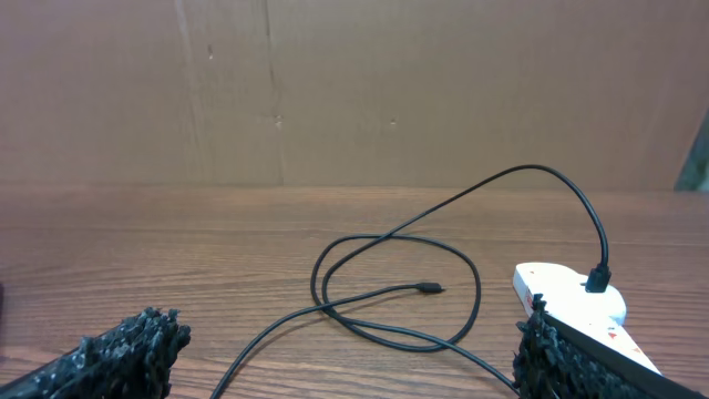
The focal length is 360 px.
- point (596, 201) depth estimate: 0.581 m
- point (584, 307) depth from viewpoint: 0.283 m
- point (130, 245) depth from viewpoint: 0.480 m
